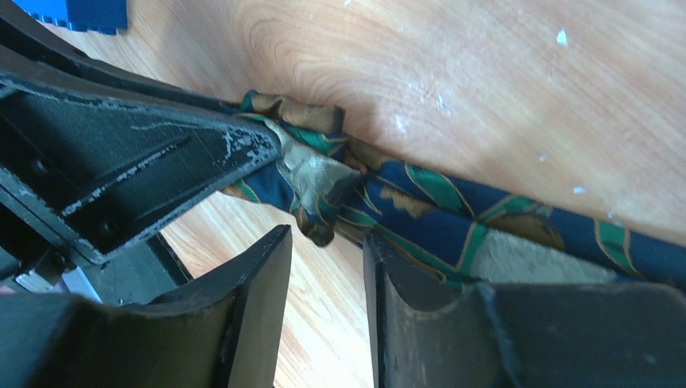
In photo terms, if a rope tied to the blue block at 79,15 is pulled leftwards, does the blue block at 79,15 move away from the centre or toward the centre? Format: JSON

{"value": "away from the centre"}

Is it false that the blue block at 79,15 sits right of the photo's centre? Format: JSON

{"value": "yes"}

